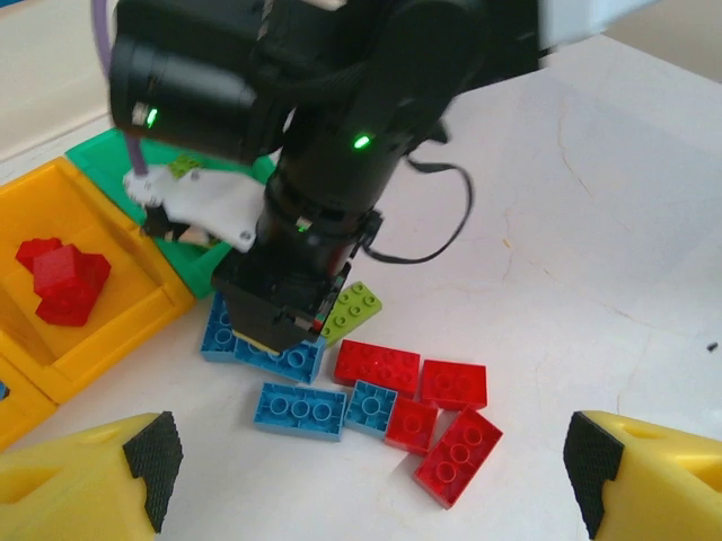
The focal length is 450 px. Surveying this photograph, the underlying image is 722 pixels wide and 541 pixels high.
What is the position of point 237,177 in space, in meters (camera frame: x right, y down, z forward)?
(-0.074, -0.055, 0.265)

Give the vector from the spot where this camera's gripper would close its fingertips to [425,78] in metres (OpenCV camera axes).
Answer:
(0.020, -0.099, 0.053)

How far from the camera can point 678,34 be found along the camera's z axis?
0.638 m

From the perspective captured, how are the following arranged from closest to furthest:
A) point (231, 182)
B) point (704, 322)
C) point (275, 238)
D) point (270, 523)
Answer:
point (275, 238) → point (231, 182) → point (270, 523) → point (704, 322)

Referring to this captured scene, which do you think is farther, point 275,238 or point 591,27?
point 275,238

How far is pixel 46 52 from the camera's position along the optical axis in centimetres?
49.3

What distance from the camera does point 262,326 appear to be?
27.5 centimetres

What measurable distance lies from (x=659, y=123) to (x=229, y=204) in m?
0.558

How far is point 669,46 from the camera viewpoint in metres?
0.652

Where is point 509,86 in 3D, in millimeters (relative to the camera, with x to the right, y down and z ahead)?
(198, -246, 590)

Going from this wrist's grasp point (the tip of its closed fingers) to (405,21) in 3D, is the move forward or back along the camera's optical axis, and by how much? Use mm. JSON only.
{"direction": "forward", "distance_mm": 40}

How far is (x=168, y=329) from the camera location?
37.9cm

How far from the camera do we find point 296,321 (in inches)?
9.77

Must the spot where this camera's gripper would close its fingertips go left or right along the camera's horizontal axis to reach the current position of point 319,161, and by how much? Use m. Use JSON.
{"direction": "left", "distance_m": 0.020}

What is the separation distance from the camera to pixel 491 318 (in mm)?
390

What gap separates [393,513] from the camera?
0.303 metres

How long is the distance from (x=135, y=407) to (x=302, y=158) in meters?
0.260

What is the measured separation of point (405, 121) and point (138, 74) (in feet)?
0.327

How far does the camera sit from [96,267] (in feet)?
1.247

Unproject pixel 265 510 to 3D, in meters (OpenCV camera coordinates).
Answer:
(-0.066, 0.165, 0.303)

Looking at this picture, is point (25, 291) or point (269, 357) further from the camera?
point (25, 291)

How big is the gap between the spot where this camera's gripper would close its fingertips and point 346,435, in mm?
255

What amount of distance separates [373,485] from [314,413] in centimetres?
6.6

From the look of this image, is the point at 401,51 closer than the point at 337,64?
Yes

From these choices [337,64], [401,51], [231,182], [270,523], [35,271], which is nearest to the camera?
[401,51]

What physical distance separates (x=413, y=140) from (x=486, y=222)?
297 millimetres

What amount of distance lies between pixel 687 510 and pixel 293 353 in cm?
30.1
